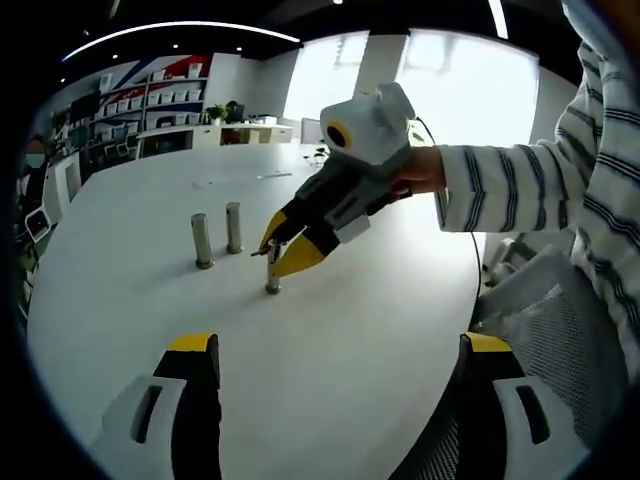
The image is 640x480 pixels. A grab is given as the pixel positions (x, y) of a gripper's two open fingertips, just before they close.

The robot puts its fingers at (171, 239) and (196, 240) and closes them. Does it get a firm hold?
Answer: No

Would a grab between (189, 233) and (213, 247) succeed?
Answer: Yes

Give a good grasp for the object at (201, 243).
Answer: [[185, 243], [217, 237]]

